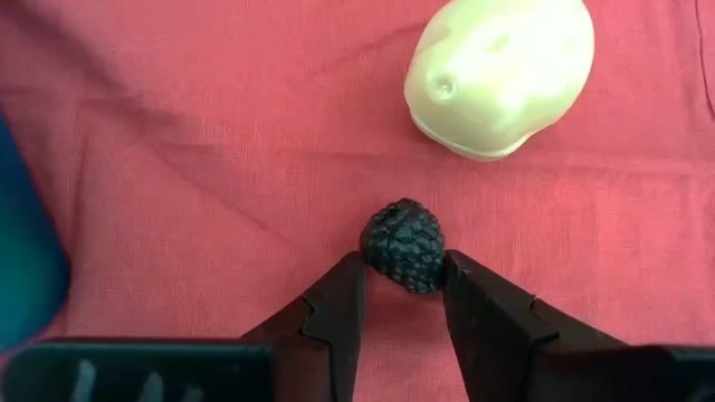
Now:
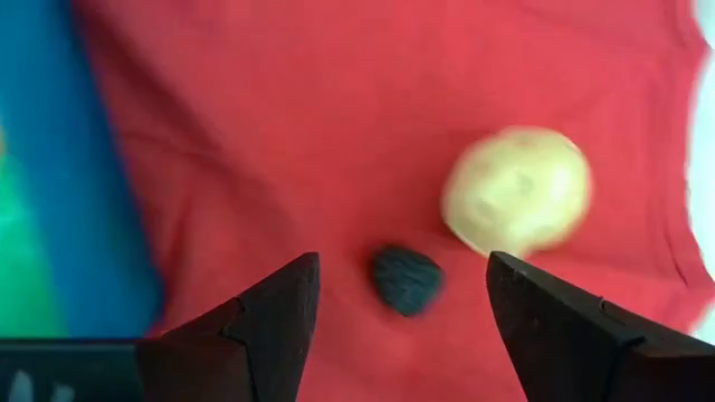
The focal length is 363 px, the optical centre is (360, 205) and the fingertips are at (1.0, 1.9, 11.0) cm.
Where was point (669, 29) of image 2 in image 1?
out of view
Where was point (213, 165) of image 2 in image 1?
[122, 110]
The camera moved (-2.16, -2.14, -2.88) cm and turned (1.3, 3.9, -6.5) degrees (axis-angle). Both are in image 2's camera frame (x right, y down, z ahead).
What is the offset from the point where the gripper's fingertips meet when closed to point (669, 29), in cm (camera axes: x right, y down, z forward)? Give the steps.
Match in image 1: out of view, so can't triangulate
Depth by eye ≈ 18.3 cm
Right of the camera ≈ 15.8 cm
Down from the camera ≈ -9.0 cm
From the fingertips = (right, down, depth) − fingertips = (15.8, -9.0, 18.3) − (1.0, 1.9, 11.0) = (14.8, -10.9, 7.3) cm
Between the fingers? no
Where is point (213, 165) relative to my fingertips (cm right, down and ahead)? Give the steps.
Match in image 1: (122, 110)
Lens distortion: small
Corrected for the turn = (122, 110) rotated by (-1.3, -3.9, 6.5) degrees = (99, 86)
Disparity in x = 99 − 213 = -114 px
Pixels from centre = 99 − 360 = -261 px
Depth = (focal length × move right − pixels from centre × move ahead) ÷ disparity = (363 × (-2.16) − (-261) × (-2.88)) ÷ (-114) = (-784.08 − 751.68) ÷ (-114) = -1535.76 ÷ (-114) = 13.5 cm
Right of the camera = (x − centre x) × depth ÷ focal length = (213 − 360) × 13.5 ÷ 363 = -5.5 cm
Down from the camera = (y − centre y) × depth ÷ focal length = (165 − 205) × 13.5 ÷ 363 = -1.5 cm
From the fingertips = (right, down, depth) − fingertips = (-5.5, -1.5, 13.5) − (1.0, 1.9, 11.0) = (-6.5, -3.4, 2.5) cm
Between the fingers? no
